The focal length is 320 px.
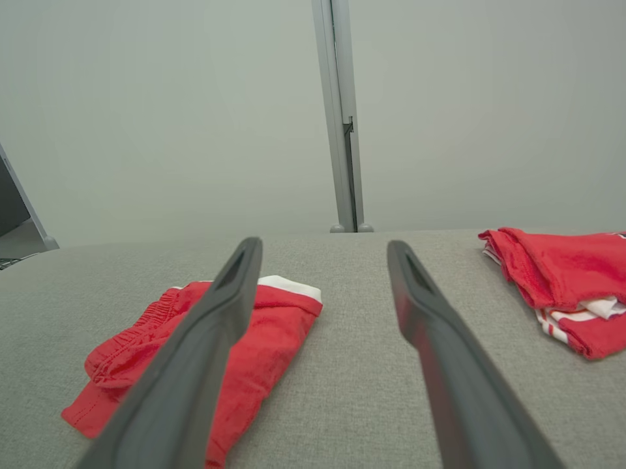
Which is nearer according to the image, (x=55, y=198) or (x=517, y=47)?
(x=517, y=47)

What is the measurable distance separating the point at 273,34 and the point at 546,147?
0.60 meters

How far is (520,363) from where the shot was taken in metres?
0.24

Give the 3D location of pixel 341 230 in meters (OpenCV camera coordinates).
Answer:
(0.072, -0.010, 0.807)

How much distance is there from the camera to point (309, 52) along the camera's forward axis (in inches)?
25.17

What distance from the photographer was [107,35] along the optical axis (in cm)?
71.5

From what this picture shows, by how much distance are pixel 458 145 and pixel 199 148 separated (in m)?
0.60

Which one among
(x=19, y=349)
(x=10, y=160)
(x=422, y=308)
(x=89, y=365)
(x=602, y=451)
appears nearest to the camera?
(x=422, y=308)

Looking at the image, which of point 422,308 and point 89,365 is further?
point 89,365

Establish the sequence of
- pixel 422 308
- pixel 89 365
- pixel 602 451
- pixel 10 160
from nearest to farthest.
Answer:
pixel 422 308 < pixel 602 451 < pixel 89 365 < pixel 10 160

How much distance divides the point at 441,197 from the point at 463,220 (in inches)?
3.10

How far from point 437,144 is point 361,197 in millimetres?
205

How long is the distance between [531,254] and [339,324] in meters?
0.20

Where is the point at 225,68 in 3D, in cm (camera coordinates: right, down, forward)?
(-18.8, -36.0, 69.1)

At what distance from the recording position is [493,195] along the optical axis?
2.250 ft

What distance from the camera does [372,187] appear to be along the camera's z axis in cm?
74.4

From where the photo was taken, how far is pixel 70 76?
2.565 feet

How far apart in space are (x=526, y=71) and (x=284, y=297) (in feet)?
2.06

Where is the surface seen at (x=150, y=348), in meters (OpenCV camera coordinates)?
(-0.124, 0.087, 0.247)

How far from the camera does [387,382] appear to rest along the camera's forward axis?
0.24 metres

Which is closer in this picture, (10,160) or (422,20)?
(422,20)

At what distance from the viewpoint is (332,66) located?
0.64m

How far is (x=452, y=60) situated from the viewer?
0.59m
